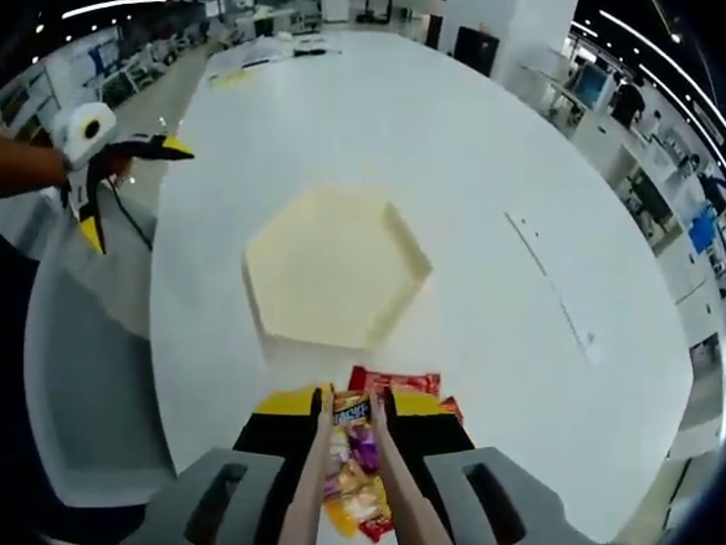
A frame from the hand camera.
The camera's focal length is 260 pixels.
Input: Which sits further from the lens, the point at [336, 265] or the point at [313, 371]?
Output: The point at [336, 265] is the farther one.
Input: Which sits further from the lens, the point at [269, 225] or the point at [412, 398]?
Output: The point at [269, 225] is the farther one.
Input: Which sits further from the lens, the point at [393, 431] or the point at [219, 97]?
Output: The point at [219, 97] is the farther one.
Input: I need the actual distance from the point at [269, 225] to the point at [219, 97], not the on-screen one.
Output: roughly 64 centimetres
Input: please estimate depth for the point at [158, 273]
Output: It's roughly 30 centimetres from the lens.
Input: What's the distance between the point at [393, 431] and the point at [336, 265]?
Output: ~26 centimetres
